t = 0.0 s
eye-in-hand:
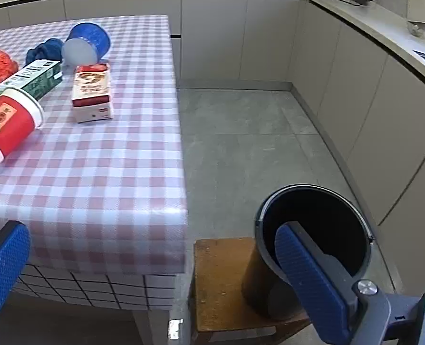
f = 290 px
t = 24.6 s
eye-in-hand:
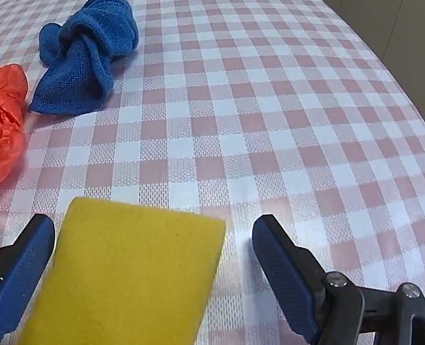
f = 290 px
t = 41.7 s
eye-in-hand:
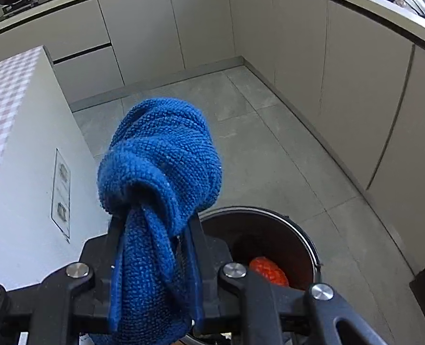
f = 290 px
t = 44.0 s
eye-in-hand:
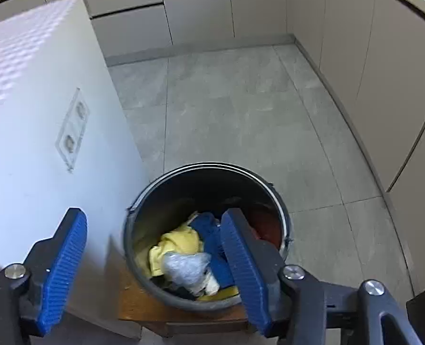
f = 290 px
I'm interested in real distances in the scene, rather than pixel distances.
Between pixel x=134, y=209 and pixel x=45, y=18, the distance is 0.475 m.
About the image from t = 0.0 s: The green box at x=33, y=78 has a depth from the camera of 0.342 m.
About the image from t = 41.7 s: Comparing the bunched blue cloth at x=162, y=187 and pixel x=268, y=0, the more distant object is pixel x=268, y=0.
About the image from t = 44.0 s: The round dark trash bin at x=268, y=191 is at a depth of 0.473 m.
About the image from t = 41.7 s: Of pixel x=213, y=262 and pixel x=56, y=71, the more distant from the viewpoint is pixel x=56, y=71.
